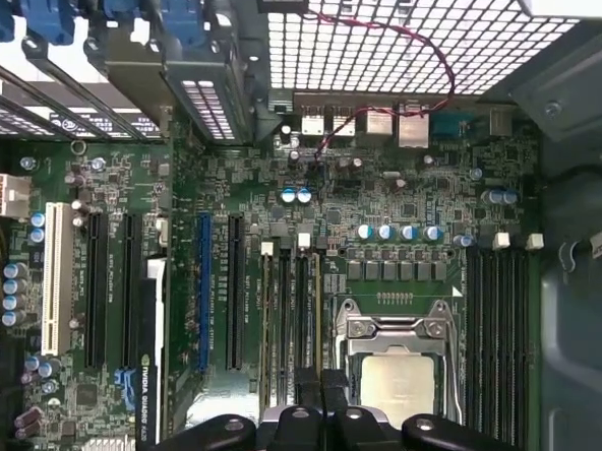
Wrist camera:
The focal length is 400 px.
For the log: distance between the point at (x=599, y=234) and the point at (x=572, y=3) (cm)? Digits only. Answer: 13.7
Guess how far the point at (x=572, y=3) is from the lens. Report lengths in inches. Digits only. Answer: 4.5
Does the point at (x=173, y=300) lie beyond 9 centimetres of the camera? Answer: Yes
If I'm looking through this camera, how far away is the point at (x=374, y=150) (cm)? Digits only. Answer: 24.7
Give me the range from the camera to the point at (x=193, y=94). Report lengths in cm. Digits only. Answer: 16.0
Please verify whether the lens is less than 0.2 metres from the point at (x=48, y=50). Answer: Yes
